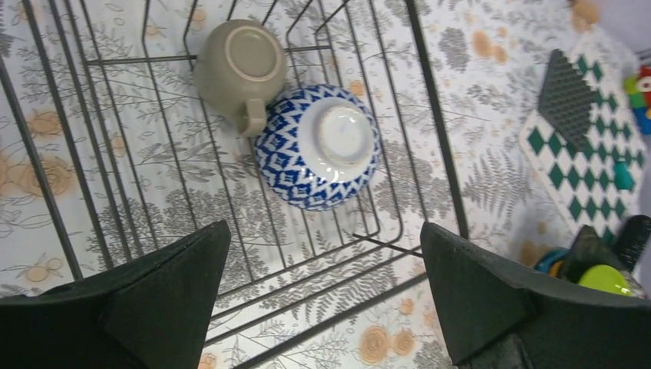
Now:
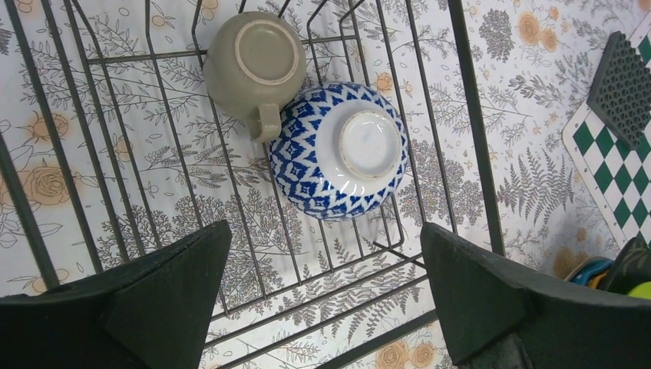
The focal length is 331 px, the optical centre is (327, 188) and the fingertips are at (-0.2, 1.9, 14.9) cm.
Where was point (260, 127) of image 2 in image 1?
[247, 122]
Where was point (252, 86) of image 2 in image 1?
[240, 83]
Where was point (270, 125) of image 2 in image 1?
[256, 118]
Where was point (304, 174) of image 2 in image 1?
[287, 164]
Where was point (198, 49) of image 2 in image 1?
[189, 54]
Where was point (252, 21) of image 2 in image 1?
[239, 27]
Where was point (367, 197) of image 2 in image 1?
[345, 183]
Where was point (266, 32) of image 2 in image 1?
[252, 36]
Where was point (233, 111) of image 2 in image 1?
[222, 109]
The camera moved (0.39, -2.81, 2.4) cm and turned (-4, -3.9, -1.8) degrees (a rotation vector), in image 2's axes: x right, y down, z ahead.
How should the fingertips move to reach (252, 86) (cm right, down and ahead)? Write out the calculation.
Same point in image 1: (240, 83)
Lens distortion: small
With the camera's turn undone = (240, 83) rotated by (4, 3.9, 1.8) degrees = (266, 56)
Shift in y = 56 - 86 = -30 px
Pixels from centre = 56 - 188 = -132 px
Depth = (focal length × move down - pixels from centre × move ahead) / shift = (331 × (-2.81) - (-132) × 2.4) / (-30) = (-930.11 - (-316.8)) / (-30) = -613.31 / (-30) = 20.4 cm
Right of the camera = (x - centre x) × depth / focal length = (252 - 327) × 20.4 / 331 = -4.6 cm
Down from the camera = (y - centre y) × depth / focal length = (86 - 188) × 20.4 / 331 = -6.3 cm
Offset = (right, down, depth) - fingertips = (-4.6, -6.3, 20.4) - (-0.2, 1.9, 14.9) = (-4.4, -8.2, 5.5) cm
Between the fingers? no
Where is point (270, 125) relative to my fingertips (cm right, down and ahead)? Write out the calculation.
Same point in image 1: (256, 118)
Lens distortion: small
With the camera's turn undone = (256, 118) rotated by (4, 3.9, 1.8) degrees = (281, 93)
Shift in y = 93 - 125 = -32 px
Pixels from centre = 93 - 188 = -95 px
Depth = (focal length × move down - pixels from centre × move ahead) / shift = (331 × (-2.81) - (-95) × 2.4) / (-32) = (-930.11 - (-228)) / (-32) = -702.11 / (-32) = 21.9 cm
Right of the camera = (x - centre x) × depth / focal length = (270 - 327) × 21.9 / 331 = -3.8 cm
Down from the camera = (y - centre y) × depth / focal length = (125 - 188) × 21.9 / 331 = -4.2 cm
Offset = (right, down, depth) - fingertips = (-3.8, -4.2, 21.9) - (-0.2, 1.9, 14.9) = (-3.6, -6.1, 7.0) cm
Between the fingers? no
